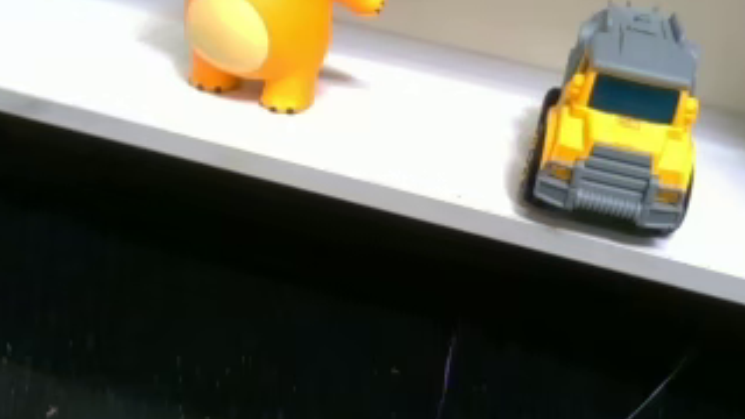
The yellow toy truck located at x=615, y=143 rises 0.07 m from the shelf.
